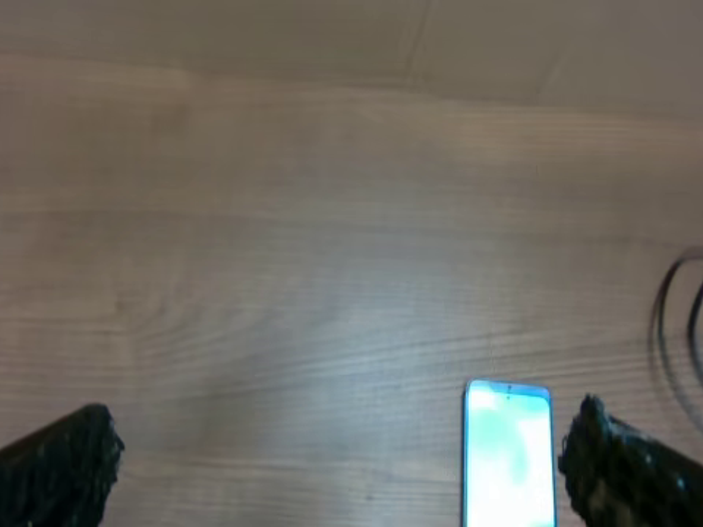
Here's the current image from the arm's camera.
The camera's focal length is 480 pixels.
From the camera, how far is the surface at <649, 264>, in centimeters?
48.0 cm
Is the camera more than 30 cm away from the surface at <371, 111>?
yep
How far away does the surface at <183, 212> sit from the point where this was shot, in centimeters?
43.9 cm
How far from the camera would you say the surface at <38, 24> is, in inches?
17.9 in
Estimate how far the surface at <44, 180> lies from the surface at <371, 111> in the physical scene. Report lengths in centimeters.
32.2 cm
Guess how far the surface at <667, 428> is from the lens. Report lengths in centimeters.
42.3 cm
